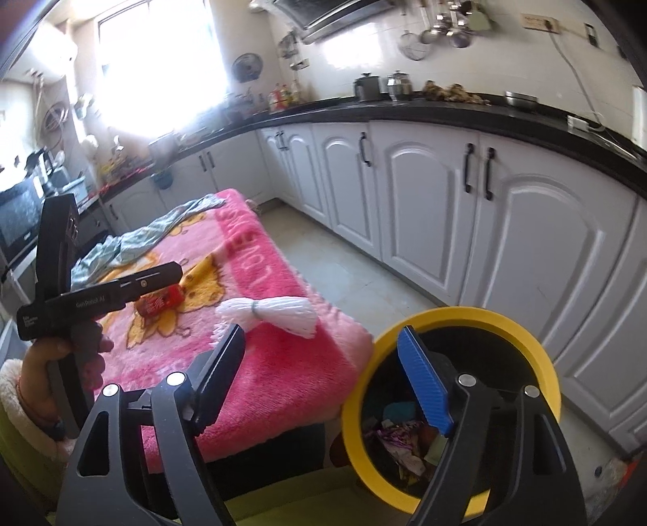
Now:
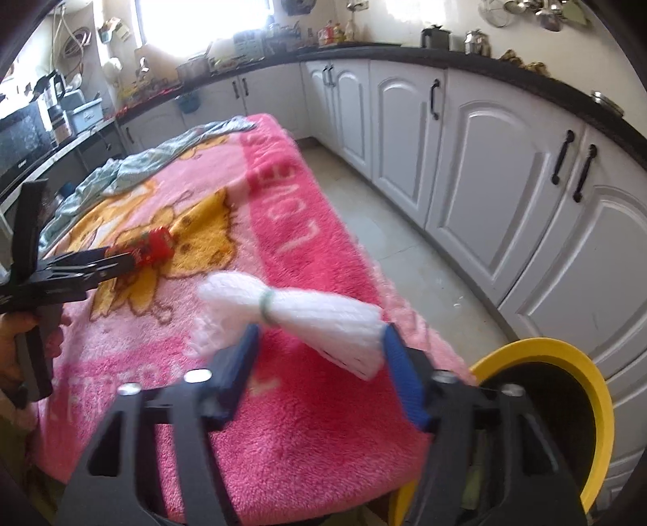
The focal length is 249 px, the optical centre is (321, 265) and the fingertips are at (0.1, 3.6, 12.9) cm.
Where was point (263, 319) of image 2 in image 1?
[253, 314]
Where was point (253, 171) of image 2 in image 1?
[228, 240]
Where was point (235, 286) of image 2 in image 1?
[236, 302]
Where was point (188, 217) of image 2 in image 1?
[190, 275]
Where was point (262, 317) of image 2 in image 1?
[253, 313]
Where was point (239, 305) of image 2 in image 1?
[240, 310]
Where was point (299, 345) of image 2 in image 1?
[273, 327]
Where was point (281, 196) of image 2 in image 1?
[249, 254]
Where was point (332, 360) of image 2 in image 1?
[292, 332]
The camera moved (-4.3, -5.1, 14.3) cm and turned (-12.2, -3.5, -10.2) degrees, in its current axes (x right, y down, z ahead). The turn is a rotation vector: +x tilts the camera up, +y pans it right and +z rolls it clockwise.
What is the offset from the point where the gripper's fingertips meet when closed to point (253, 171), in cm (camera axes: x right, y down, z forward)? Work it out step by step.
Match in image 1: (228, 240)
Lens distortion: small
Without the rotation = (228, 240) rotated by (12.2, 3.5, 10.2) degrees = (251, 170)
Parallax in x = 251 - 253 = -2 px, too small to triangulate
Estimated depth: about 29.9 cm
Right of the camera: about -8.9 cm
Down from the camera: about -12.3 cm
From the fingertips = (right, down, depth) - fingertips = (-8.9, -12.3, 29.9) - (0.1, 3.6, 12.9) = (-9.0, -15.9, 17.0) cm
Between the fingers? no
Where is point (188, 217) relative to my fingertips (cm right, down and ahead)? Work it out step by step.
Match in image 1: (190, 275)
Lens distortion: too large to triangulate
Estimated depth: about 26.1 cm
Right of the camera: about -15.8 cm
Down from the camera: about -5.8 cm
From the fingertips = (right, down, depth) - fingertips = (-15.8, -5.8, 26.1) - (0.1, 3.6, 12.9) = (-15.9, -9.4, 13.2) cm
Between the fingers? no
